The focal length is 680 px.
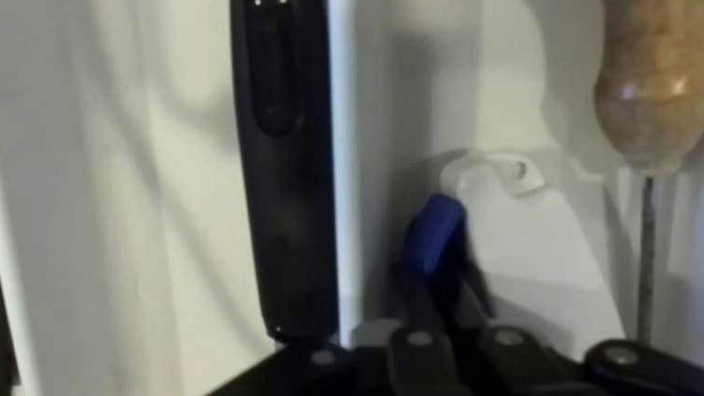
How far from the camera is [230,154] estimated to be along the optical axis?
205 millimetres

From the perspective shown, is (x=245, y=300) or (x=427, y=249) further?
(x=245, y=300)

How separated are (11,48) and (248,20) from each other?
0.06m

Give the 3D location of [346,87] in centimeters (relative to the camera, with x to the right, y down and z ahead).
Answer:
(-0.2, -2.4, 15.3)

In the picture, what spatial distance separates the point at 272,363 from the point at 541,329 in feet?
0.28

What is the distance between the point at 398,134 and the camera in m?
0.20

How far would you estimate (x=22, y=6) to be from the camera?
174 millimetres

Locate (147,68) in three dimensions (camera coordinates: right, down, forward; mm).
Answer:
(-61, -38, 200)

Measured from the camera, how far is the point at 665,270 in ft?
0.65

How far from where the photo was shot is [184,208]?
0.21m

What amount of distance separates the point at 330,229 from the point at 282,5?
0.06 metres

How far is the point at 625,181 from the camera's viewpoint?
194 millimetres

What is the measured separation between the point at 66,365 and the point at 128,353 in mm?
28

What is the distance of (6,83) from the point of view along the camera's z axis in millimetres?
169

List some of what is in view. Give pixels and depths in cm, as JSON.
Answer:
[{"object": "divider", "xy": [346, 87], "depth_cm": 15.3}]

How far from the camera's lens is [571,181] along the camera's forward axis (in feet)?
0.65

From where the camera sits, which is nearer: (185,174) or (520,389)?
(520,389)

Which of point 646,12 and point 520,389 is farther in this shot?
point 646,12
